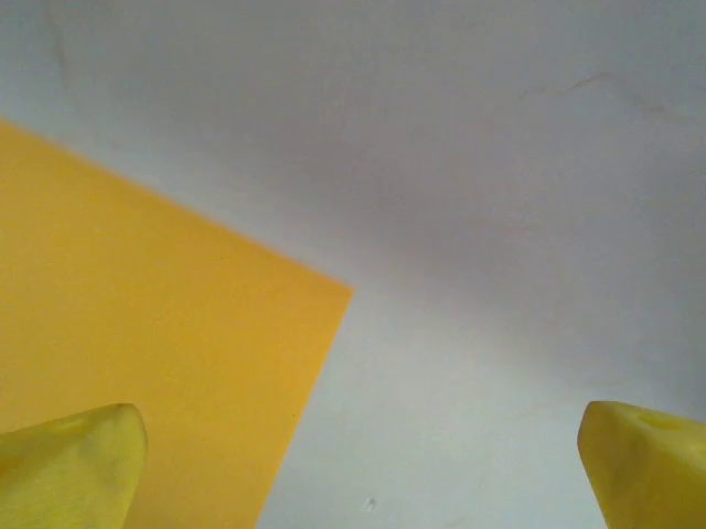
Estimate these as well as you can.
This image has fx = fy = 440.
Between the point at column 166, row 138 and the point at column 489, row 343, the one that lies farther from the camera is the point at column 489, row 343.
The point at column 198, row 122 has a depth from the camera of 15 cm.
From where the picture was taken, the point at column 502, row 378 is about 20 cm away.
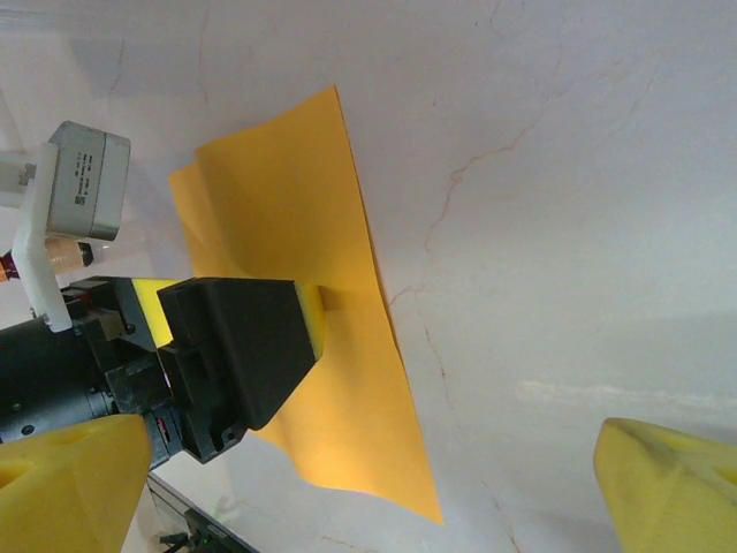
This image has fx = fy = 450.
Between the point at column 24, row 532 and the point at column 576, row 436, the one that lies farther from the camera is the point at column 576, row 436.
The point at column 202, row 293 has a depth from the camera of 16 cm.
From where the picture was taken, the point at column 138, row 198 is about 37 cm away.
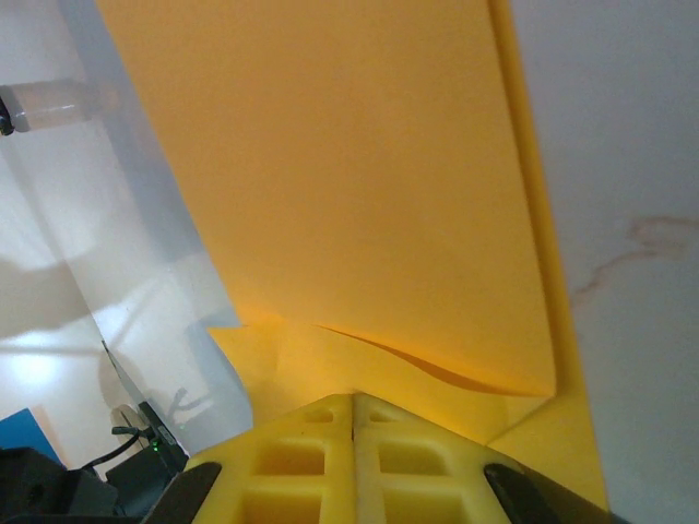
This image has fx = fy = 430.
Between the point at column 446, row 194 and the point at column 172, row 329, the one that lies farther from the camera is the point at column 172, row 329.
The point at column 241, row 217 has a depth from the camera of 10 cm.
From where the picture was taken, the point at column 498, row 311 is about 6 cm away.
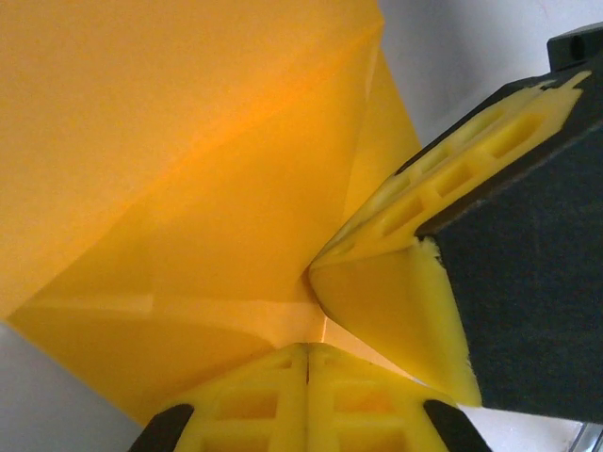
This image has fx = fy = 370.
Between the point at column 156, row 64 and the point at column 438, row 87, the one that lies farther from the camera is the point at column 438, row 87.
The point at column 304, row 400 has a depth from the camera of 7 cm.
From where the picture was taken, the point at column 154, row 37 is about 7 cm away.
